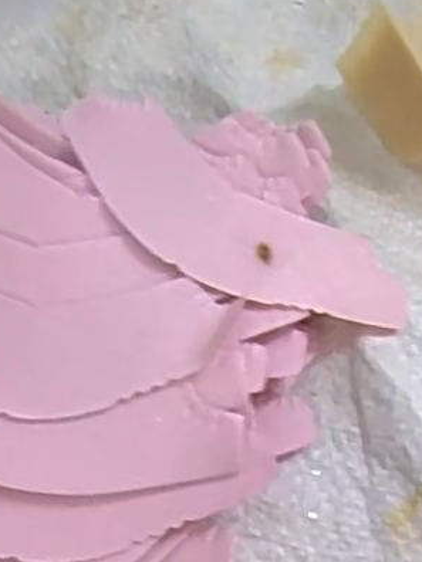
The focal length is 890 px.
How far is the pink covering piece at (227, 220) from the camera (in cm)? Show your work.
Edge pixels: (65, 111), (399, 328)
True size ≈ 11.3 cm
Size in pixels = √((399 - 65)² + (328 - 111)²) = 398 px
Distance from the camera = focal length · true size / size in pixels = 890 · 11.3 / 398 = 25.3 cm
